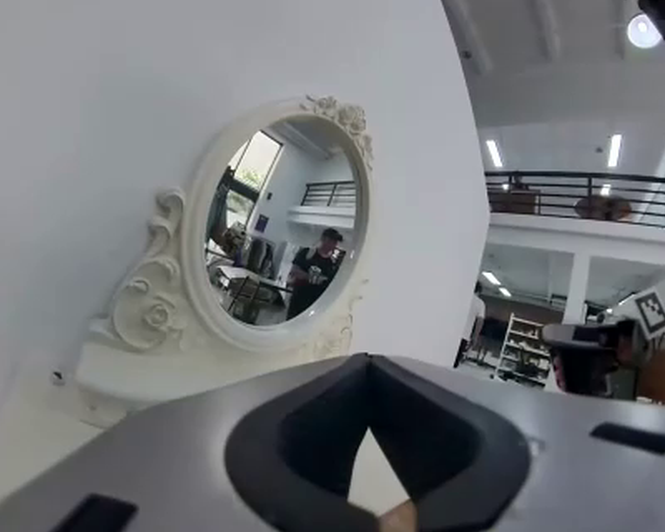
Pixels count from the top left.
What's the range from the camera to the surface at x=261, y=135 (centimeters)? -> around 52.6 cm
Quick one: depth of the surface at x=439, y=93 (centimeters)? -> around 97.7 cm
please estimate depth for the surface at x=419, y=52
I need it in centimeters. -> around 81.6 cm
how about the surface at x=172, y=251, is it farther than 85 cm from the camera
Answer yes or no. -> no
